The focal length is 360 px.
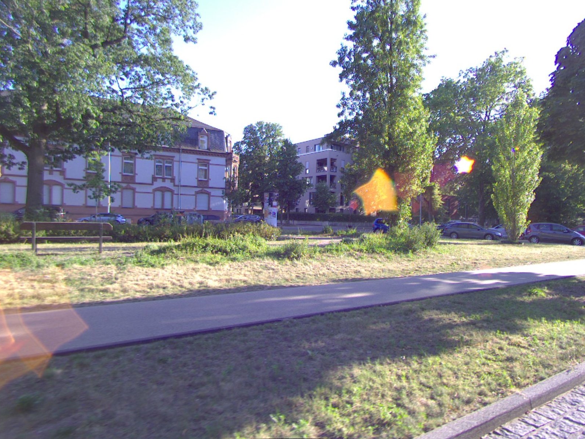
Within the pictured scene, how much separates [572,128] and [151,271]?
897 centimetres

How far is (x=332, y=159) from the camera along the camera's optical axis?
6610 cm

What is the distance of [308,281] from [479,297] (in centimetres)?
327

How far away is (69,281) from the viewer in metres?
6.53

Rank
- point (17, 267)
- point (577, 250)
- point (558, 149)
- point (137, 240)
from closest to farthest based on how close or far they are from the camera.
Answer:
point (17, 267) → point (558, 149) → point (137, 240) → point (577, 250)

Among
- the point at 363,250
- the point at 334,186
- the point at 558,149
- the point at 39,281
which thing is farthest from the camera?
the point at 334,186

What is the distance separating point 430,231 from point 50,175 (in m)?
41.0

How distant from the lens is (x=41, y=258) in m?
8.00

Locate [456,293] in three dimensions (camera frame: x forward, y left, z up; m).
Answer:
(6.90, -3.16, -1.38)

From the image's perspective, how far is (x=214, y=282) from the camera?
23.5ft

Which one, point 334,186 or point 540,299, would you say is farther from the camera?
point 334,186

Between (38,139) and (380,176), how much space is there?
2235 centimetres

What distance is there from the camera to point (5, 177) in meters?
37.8

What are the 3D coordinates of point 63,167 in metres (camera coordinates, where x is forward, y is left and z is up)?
(40.20, 25.36, 5.54)

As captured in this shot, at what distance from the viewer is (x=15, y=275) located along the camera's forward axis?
6461mm

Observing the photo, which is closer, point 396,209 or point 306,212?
point 396,209

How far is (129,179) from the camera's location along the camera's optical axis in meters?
43.2

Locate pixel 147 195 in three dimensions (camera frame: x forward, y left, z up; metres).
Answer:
(44.14, 17.64, 2.78)

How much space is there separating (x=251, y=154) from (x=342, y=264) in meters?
69.2

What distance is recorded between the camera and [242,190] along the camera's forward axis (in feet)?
256

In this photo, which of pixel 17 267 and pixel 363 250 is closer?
pixel 17 267

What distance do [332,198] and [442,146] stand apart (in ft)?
68.5

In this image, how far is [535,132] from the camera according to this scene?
7.86 m
